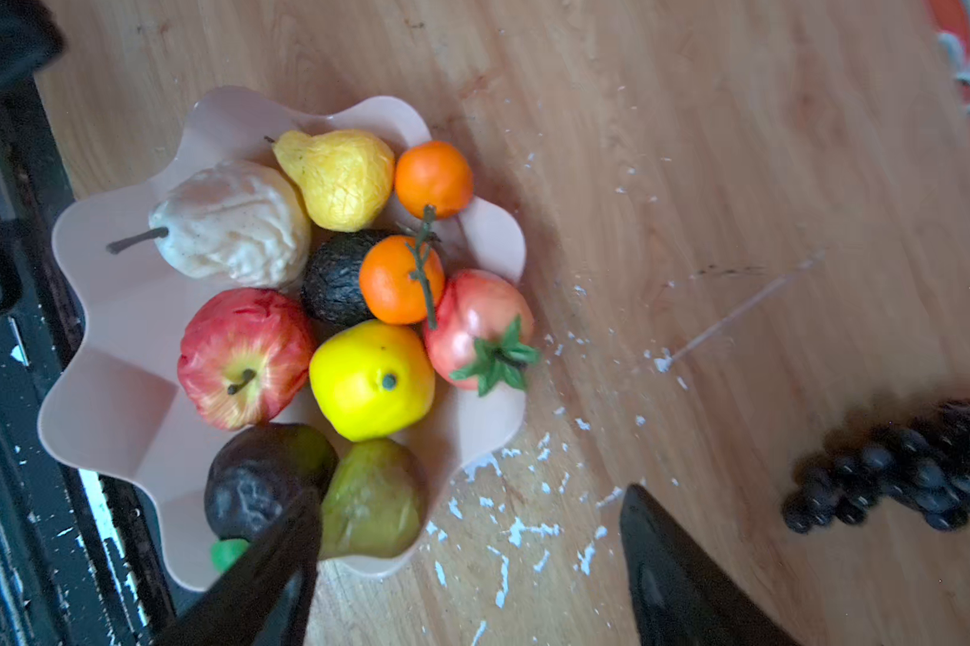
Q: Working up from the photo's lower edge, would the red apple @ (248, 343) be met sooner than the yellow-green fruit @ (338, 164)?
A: yes
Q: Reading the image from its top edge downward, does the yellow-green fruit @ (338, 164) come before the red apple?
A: yes
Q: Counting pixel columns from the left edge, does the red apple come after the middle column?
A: no
